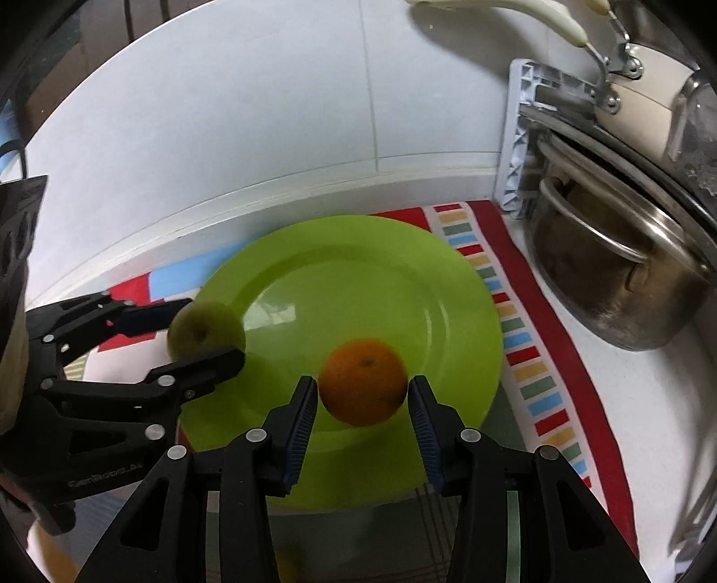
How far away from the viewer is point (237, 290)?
20.4cm

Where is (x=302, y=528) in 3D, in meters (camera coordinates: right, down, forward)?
(-0.032, 0.117, 0.110)

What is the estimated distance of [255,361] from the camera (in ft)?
0.568

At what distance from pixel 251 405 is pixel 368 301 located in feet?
0.346

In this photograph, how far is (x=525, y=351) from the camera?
0.162 meters

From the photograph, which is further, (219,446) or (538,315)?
(538,315)

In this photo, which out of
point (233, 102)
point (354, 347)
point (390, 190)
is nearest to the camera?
point (354, 347)

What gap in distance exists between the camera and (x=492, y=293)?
193mm

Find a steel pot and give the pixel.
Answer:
(618, 278)

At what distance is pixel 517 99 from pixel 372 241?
183mm

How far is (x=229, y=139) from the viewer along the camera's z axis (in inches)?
7.12

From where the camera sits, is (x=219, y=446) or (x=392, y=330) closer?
(x=219, y=446)

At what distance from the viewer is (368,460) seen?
4.77 inches

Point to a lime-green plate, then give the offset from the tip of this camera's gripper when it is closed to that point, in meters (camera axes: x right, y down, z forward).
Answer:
(359,278), offset (-0.004, -0.059, 0.078)

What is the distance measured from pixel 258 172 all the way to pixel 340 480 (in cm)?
24.1

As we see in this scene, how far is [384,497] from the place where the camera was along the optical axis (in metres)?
0.105

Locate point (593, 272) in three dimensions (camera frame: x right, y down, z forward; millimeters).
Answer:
(158, -24, 139)

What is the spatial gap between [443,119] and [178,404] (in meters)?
0.282

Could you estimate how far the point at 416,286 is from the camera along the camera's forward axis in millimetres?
193

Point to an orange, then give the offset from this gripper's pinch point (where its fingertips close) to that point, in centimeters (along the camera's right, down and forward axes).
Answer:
[363,381], offset (-0.1, -0.8, -2.3)

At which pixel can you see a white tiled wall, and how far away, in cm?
[269,125], 18.2 cm

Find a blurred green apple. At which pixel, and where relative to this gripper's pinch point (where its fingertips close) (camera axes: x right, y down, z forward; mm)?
[203,330], offset (-82, -25, -5)
